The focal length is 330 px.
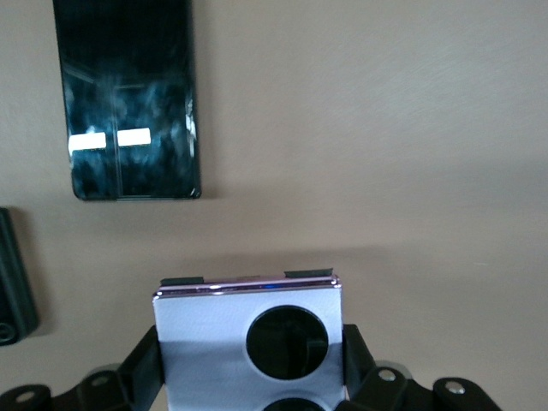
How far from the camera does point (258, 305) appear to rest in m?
0.13

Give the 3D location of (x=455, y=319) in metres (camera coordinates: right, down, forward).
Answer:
(0.115, 0.071, 0.212)

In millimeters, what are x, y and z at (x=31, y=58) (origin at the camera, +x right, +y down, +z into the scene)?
(-137, -84, 183)

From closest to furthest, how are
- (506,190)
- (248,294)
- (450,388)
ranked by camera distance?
(450,388) → (248,294) → (506,190)

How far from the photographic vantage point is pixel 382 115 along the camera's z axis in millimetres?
190

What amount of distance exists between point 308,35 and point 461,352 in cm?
21.9

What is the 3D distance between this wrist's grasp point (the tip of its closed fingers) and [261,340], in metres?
0.04

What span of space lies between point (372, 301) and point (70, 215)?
0.19 metres

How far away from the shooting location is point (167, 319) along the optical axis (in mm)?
127

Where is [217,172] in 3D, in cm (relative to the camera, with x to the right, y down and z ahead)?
(-3.5, -2.2, 19.5)

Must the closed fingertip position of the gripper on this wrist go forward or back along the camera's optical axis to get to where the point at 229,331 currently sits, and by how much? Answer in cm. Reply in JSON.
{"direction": "back", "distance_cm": 3.6}

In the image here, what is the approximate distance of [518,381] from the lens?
0.722 feet

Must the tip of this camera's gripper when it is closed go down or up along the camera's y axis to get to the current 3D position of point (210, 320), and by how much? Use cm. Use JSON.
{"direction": "up", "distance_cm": 1.9}

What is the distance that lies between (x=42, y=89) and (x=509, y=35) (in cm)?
26.3

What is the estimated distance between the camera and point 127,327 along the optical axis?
0.21 m

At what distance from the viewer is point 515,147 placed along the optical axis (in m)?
0.19

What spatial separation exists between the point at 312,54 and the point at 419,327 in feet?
0.59

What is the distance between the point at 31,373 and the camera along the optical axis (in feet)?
0.71

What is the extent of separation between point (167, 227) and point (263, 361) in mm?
106

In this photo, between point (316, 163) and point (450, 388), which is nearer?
point (450, 388)

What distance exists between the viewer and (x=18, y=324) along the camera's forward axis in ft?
0.66

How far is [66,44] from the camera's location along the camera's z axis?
0.17 m

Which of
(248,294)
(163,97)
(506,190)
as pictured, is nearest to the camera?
(248,294)

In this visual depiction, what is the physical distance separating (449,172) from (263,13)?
140 mm

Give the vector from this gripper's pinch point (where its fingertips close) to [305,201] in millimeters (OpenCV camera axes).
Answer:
(27, -67, 34)

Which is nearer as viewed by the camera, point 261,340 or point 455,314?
point 261,340

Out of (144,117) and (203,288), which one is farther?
(144,117)
